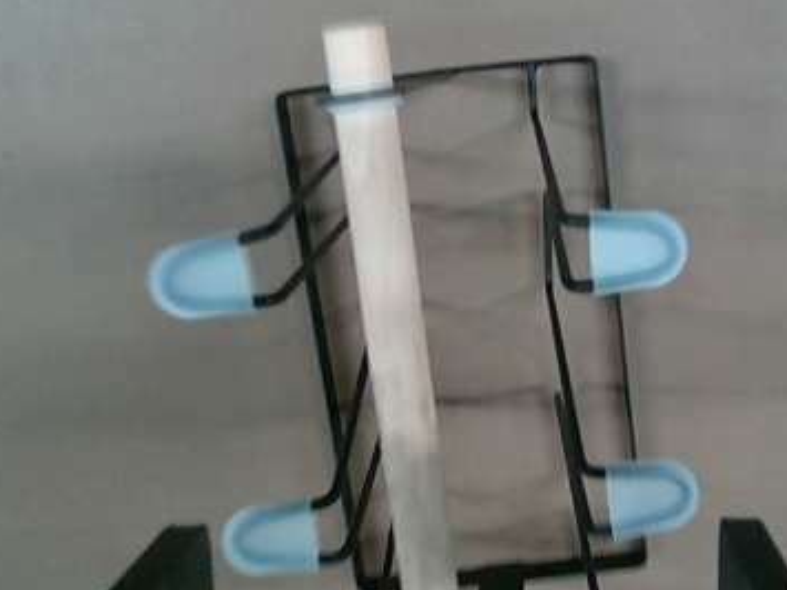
Turn this picture through a half turn: is the pegs then on the left or right of it?
1) left 2) right
-> 1
To tow the pegs closer to the centre of the photo, which side of it should the rope be tied to, left or right?
1) left 2) right
-> 1
